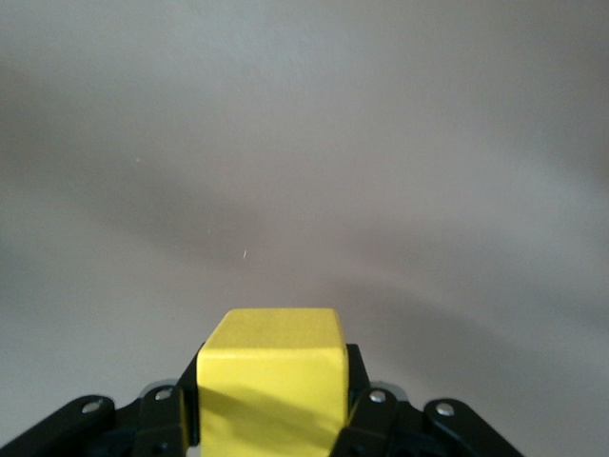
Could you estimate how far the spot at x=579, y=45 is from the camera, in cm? approximately 26.2 cm
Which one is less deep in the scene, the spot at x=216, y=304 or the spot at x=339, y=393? the spot at x=339, y=393
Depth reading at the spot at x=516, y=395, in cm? approximately 33.4 cm
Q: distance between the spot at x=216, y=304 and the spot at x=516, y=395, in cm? approximately 29.2 cm
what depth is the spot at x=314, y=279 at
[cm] approximately 33.7 cm
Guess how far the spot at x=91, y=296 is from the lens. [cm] approximately 38.1 cm
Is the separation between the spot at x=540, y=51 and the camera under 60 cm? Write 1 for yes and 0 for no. 1
